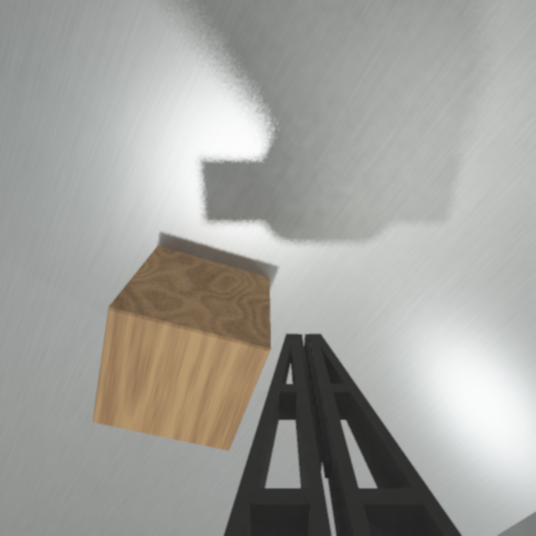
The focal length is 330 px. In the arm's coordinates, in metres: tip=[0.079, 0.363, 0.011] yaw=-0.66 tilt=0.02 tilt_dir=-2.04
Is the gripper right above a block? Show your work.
Block: pixel (184, 349)
Spot straight below the gripper: (288, 245)
Error right in the image: about -0.038 m
Error up in the image: about -0.015 m
Image right, in the arm's axes = (cos(yaw), sin(yaw)) = (cos(-0.66), sin(-0.66)) = (0.790, -0.613)
Image up, in the arm's axes = (-sin(yaw), cos(yaw)) = (0.613, 0.790)
Move = error right * image right + error up * image up = -0.038 * (0.790, -0.613) + (-0.015) * (0.613, 0.790) = (-0.039, 0.011) m
Target = tip + move = (0.079, 0.363) + (-0.039, 0.011) = (0.040, 0.374) m
Length of the move = sqrt((-0.039)^2 + 0.011^2) = 0.041 m
Lined up (within 0.02 m)? 0.041 >= 0.02, so no
